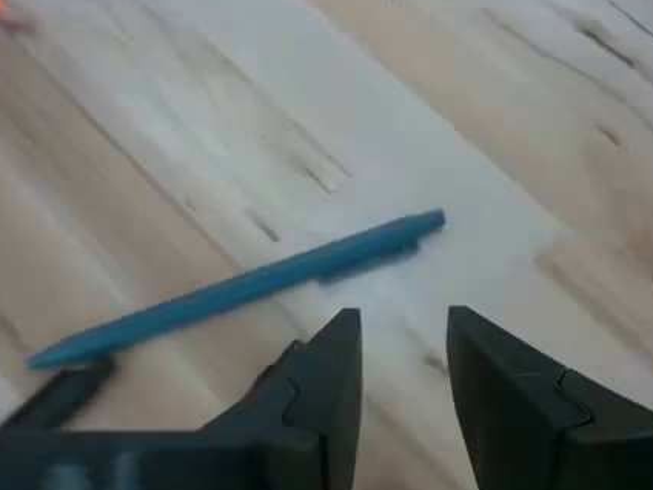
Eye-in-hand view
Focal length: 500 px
Find the distance between the spot at pixel column 607, row 291 and the camera. Answer in centimeters. Roughly is fine. Number only.
=> 18
Looking at this photo, what's the depth of the spot at pixel column 25, row 147? Answer in centimeters. Roughly is fine. Number only.
=> 19
Please compute the straight-line distance between the spot at pixel column 452, row 13 and the spot at pixel column 436, row 310. Answer in centimeters. Roughly is fine. Number only.
=> 13
Based on this photo, what's the distance between the spot at pixel column 234, row 85 and the spot at pixel column 607, row 291? Answer in centimeters. Roughly is fine. Number only.
=> 16
am i right that the spot at pixel column 436, row 310 is further from camera than the spot at pixel column 452, row 13
Write 1 for yes and 0 for no.
=> 0
How far is the spot at pixel column 267, row 207 from where the picture was taken? Answer in centimeters. Roughly is fine. Number only.
=> 18
If I'm looking through this camera, how far away is the spot at pixel column 122, row 6? Answer in centimeters. Roughly is fine. Number only.
=> 21
